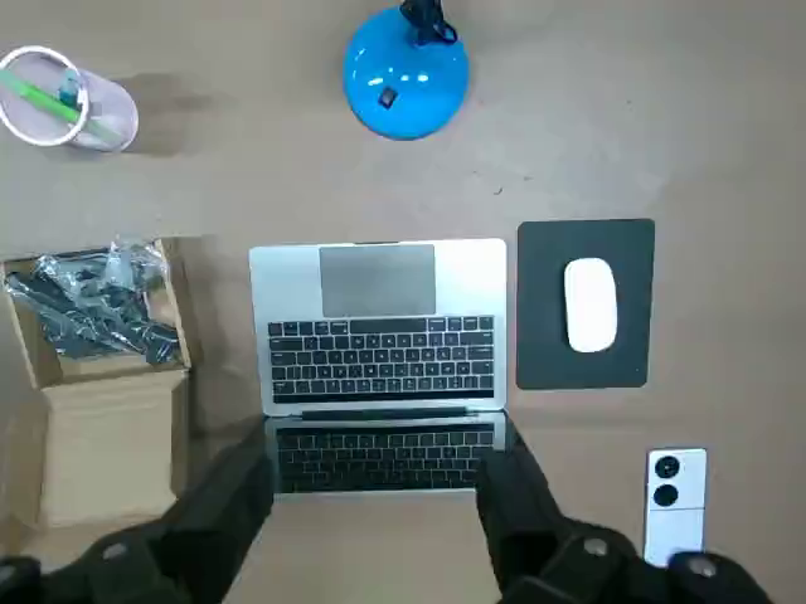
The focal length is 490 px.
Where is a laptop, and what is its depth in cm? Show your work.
Pixel: (382, 336)
Opposite edges: (259, 372), (506, 363)
Size in pixels = √((506 - 259)² + (372 - 363)²) = 247 px
Actual size ≈ 30.8 cm
Distance from the camera = focal length · actual size / size in pixels = 490 · 30.8 / 247 = 61.1 cm
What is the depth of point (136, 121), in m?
0.56
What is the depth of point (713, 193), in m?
0.57
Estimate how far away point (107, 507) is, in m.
0.55
